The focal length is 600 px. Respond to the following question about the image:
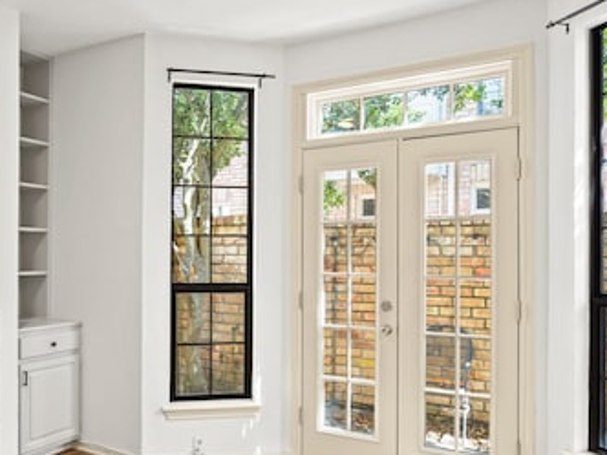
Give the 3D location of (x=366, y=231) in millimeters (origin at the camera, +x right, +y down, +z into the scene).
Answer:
(383, 28, 3965)

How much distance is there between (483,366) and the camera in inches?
145

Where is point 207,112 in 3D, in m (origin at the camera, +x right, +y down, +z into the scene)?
(-0.68, -0.80, 4.15)

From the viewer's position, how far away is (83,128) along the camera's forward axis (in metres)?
4.12

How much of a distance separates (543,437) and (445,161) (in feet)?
5.34

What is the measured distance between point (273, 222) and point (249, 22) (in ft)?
4.27

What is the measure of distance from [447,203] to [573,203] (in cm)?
67

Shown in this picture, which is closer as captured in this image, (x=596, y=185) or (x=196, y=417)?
(x=596, y=185)

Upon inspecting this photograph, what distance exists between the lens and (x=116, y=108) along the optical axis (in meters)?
4.01

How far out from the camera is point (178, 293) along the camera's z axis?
4.02 m

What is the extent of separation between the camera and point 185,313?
405 centimetres

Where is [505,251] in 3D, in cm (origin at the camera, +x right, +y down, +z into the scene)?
(111, 14, 363)

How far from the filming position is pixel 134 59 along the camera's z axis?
397 centimetres

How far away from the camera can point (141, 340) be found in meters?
3.87

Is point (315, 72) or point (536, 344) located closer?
point (536, 344)

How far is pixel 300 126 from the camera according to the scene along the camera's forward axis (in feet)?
13.7

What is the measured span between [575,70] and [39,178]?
3487mm

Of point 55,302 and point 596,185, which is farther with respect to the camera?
point 55,302

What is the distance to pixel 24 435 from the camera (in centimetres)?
360

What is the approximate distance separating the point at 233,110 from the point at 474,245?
1.81m

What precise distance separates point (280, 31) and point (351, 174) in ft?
3.43
